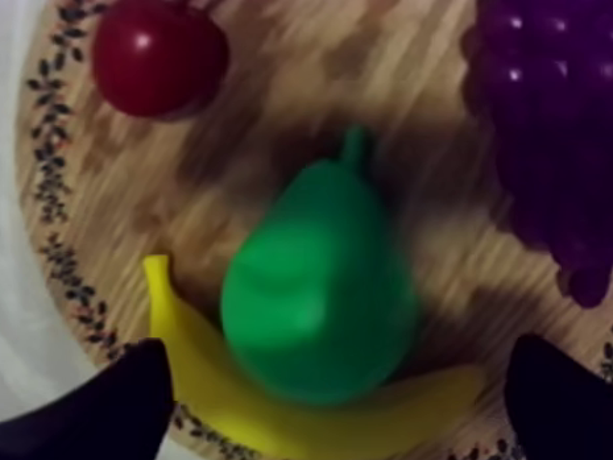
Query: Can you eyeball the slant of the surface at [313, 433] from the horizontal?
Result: 22°
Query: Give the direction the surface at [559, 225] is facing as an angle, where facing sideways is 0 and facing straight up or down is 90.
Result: 54°
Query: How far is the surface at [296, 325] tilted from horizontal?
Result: 2°
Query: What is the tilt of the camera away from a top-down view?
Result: 21°
